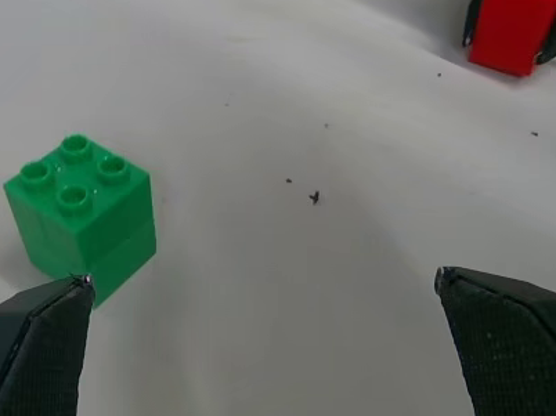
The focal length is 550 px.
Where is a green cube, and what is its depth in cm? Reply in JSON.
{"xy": [82, 206], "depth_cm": 16.0}
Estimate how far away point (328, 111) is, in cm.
26.2
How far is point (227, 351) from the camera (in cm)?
17.6
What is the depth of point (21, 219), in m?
0.176
